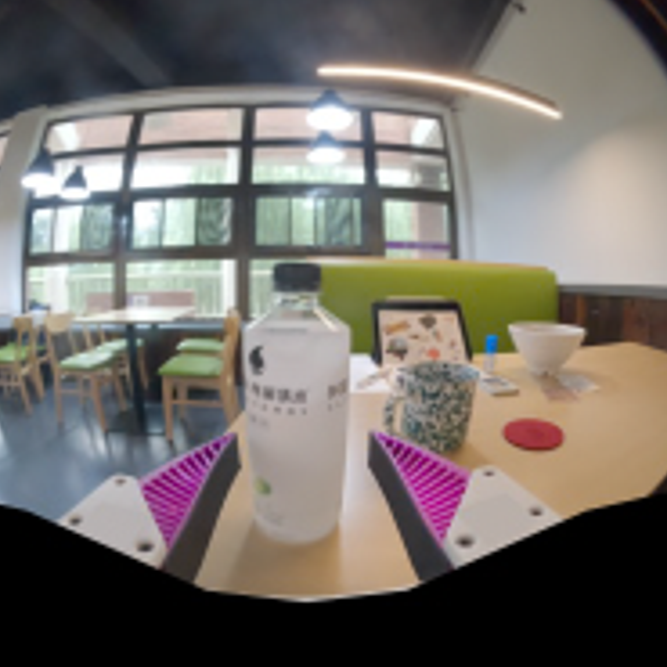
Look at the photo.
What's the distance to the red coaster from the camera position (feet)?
About 1.1 feet.
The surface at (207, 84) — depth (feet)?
About 7.0 feet.
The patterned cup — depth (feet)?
About 1.0 feet.
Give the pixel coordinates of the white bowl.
(549, 351)
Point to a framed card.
(420, 329)
